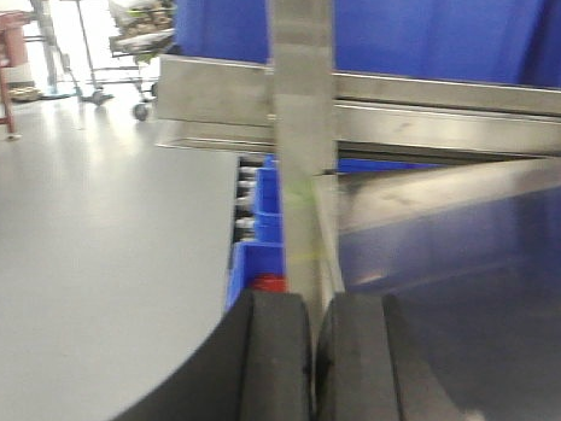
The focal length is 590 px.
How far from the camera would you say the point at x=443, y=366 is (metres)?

Approximately 0.333 metres.

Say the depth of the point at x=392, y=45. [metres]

Its depth is about 0.737 metres.

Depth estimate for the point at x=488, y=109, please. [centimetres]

About 69.2 centimetres from the camera.

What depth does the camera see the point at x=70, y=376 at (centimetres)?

I'd say 143.6 centimetres.

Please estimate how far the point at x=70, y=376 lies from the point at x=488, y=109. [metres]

My estimate is 1.165 metres.

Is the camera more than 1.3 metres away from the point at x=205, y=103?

nope

